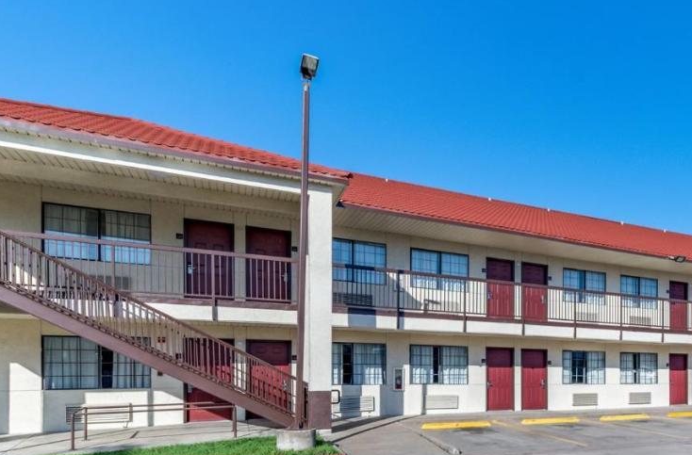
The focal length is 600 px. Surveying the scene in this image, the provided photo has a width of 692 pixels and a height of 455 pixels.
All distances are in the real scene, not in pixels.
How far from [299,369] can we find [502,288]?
8775 mm

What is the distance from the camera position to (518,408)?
2071 centimetres

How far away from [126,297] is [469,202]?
48.9 feet

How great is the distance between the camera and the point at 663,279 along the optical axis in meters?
24.7

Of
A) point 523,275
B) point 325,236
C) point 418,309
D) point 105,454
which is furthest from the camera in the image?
point 523,275

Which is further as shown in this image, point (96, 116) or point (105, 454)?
point (96, 116)

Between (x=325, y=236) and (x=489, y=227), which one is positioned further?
(x=489, y=227)

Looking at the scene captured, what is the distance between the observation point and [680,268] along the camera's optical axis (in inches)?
944

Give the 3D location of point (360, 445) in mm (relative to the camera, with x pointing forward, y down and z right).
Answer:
(13460, 4837, 358)

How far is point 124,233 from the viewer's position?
52.7 feet

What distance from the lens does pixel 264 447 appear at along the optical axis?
12.3 meters

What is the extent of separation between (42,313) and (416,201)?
39.8ft

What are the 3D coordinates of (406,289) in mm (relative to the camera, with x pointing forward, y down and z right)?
(17989, 1871, 1864)

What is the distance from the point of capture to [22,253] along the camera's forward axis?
12.4m

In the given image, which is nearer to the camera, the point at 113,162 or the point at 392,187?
the point at 113,162

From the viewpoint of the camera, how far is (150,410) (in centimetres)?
1351

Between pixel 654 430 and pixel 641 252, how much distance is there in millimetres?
7060

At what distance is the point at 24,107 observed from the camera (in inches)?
605

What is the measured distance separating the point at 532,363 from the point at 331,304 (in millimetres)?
10064

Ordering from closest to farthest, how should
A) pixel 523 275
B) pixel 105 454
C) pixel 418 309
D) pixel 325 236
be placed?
pixel 105 454 < pixel 325 236 < pixel 418 309 < pixel 523 275

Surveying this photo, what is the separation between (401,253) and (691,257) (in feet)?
43.6

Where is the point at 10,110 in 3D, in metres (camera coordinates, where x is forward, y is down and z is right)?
(14.04, -2.63, -7.49)

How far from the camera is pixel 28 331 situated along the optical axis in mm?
15069
